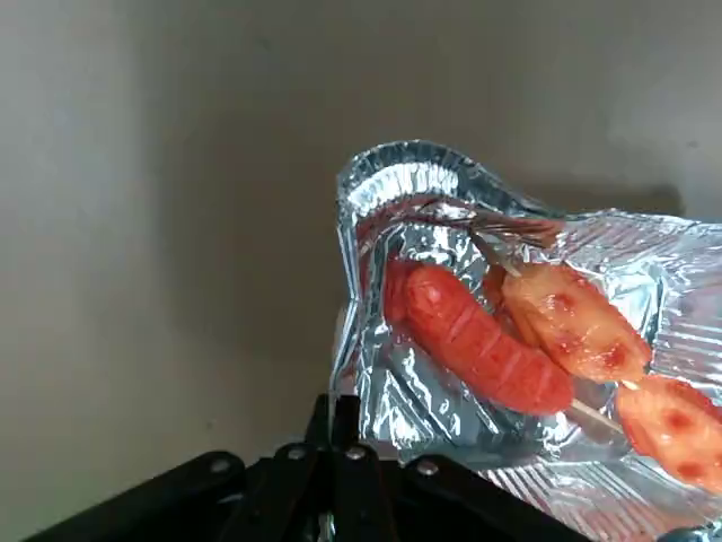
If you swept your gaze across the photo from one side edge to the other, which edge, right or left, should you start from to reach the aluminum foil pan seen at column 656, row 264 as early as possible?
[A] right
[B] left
[A]
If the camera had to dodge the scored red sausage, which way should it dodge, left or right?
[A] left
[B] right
[A]
